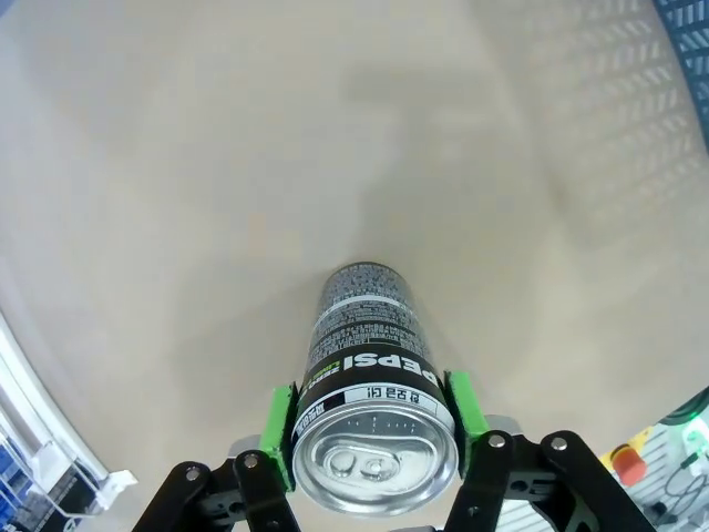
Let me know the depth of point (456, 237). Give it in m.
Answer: 0.236 m
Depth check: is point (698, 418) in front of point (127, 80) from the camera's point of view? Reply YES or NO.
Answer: NO
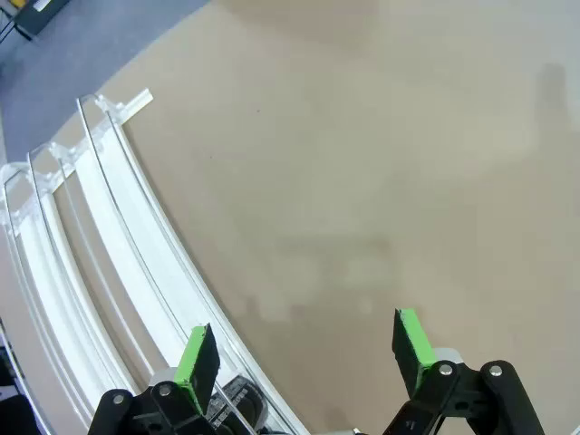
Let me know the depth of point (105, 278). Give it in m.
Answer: 0.265 m
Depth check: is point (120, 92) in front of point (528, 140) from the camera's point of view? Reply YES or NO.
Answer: NO
